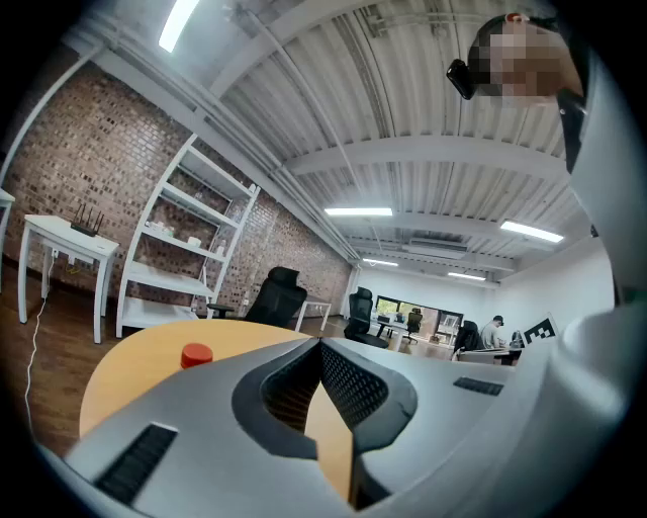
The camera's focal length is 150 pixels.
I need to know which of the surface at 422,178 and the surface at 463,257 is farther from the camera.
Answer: The surface at 463,257.
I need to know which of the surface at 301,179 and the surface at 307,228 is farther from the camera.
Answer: The surface at 307,228.
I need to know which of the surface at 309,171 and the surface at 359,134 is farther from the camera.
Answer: The surface at 309,171.
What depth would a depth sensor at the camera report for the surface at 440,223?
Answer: 7.9 feet.
